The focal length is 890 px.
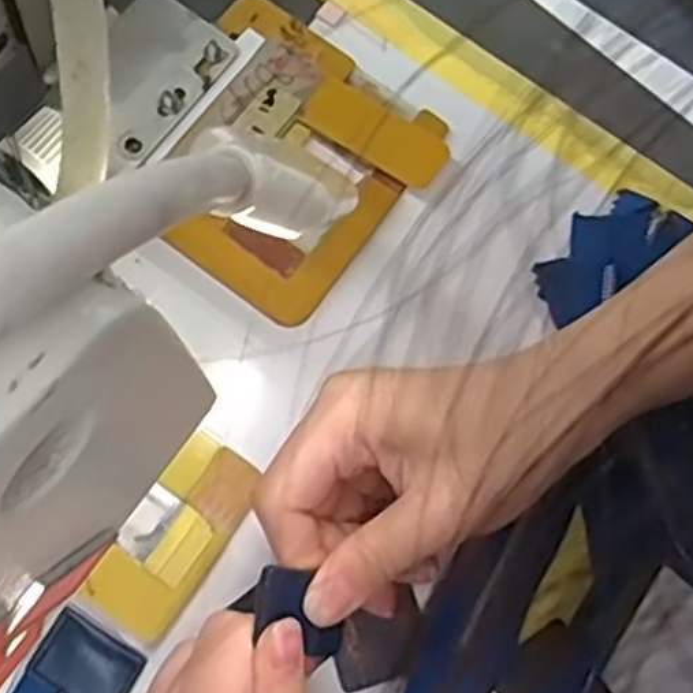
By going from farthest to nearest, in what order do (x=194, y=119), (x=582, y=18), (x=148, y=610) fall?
(x=582, y=18) → (x=194, y=119) → (x=148, y=610)

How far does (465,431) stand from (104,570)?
137mm

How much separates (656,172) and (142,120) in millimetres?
220

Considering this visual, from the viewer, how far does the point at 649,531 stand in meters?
0.36

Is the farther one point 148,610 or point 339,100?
point 339,100

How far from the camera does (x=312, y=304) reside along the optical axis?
0.35m

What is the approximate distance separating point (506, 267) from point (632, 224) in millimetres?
56

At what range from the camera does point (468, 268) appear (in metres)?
0.37

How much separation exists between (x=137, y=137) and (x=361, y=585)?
194 mm

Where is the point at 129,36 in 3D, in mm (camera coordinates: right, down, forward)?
(-93, -134, 364)

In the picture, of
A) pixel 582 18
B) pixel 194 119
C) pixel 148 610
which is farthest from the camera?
pixel 582 18

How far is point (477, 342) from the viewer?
1.204 ft

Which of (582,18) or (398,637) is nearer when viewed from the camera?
(398,637)

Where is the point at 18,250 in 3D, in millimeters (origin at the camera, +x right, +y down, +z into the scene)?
(-30, -9, 79)

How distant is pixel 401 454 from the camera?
29.1 cm

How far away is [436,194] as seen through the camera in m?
0.38

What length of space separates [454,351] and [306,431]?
100 mm

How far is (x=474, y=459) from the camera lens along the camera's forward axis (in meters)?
0.30

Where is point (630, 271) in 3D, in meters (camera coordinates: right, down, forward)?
(0.114, -0.032, 0.375)

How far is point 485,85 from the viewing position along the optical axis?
0.39 m

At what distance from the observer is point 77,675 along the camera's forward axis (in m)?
0.31

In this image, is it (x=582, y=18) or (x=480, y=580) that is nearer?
(x=480, y=580)

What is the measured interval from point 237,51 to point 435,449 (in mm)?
189
